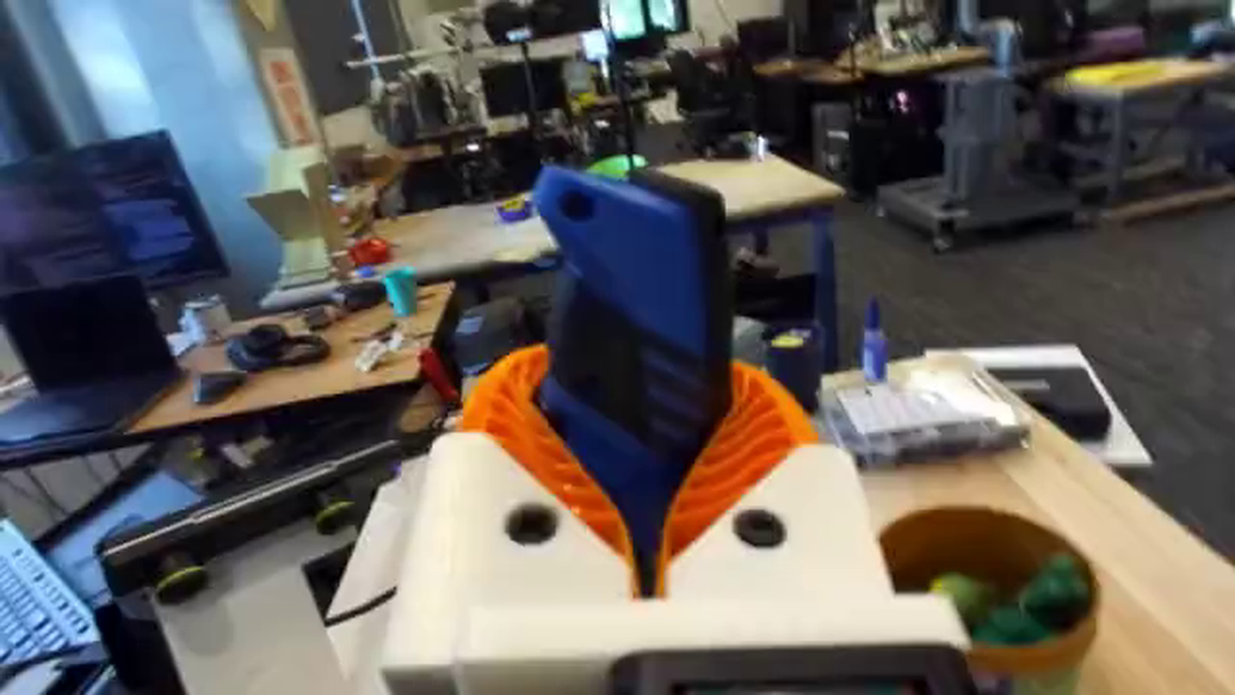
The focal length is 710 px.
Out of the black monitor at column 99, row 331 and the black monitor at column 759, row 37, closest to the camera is the black monitor at column 99, row 331.
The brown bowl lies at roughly 51.6 cm from the camera.
